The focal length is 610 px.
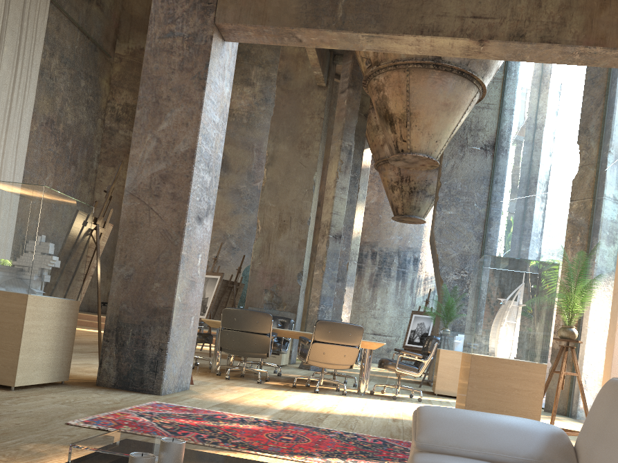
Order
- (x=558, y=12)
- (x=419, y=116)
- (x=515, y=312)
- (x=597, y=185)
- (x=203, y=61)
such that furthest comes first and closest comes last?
(x=515, y=312), (x=597, y=185), (x=419, y=116), (x=203, y=61), (x=558, y=12)

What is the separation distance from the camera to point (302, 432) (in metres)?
4.17

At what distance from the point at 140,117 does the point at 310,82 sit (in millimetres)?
7709

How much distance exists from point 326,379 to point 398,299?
11229mm

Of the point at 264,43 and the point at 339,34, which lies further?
the point at 264,43

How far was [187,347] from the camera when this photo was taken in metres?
5.71

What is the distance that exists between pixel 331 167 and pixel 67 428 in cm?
885

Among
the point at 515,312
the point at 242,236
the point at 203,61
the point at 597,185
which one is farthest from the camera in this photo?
the point at 515,312

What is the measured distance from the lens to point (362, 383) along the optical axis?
763 centimetres

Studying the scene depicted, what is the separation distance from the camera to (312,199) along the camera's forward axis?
12.5 meters

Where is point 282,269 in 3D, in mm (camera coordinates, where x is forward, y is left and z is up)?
(12309, 531, -766)

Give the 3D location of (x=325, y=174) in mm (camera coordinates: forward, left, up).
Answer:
(20301, -546, 1836)

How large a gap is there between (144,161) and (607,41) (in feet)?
13.1

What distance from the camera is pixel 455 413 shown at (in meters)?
2.22

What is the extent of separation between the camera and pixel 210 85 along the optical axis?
18.8 feet

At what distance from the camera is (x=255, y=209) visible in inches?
783

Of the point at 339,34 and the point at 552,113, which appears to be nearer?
the point at 339,34

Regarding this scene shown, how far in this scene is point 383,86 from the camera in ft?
32.2

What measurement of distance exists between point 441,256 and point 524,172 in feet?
121

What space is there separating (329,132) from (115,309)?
16.0 m

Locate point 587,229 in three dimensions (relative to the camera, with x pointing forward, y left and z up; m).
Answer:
(8.93, -4.08, 0.03)

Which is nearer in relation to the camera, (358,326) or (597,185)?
(358,326)

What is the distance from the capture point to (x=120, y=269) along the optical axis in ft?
17.8
